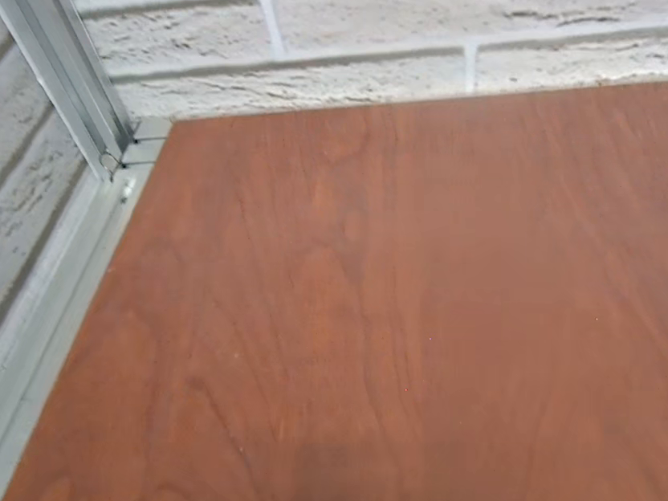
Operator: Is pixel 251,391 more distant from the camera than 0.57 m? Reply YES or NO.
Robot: NO
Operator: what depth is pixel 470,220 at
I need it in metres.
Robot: 0.309 m or so.
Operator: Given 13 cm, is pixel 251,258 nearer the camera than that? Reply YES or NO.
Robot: NO
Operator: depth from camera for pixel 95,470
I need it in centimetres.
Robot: The depth is 24.9 cm.
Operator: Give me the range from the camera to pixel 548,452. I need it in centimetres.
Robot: Somewhere near 20.9 cm.
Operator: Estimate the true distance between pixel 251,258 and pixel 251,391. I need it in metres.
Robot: Estimated: 0.085 m.
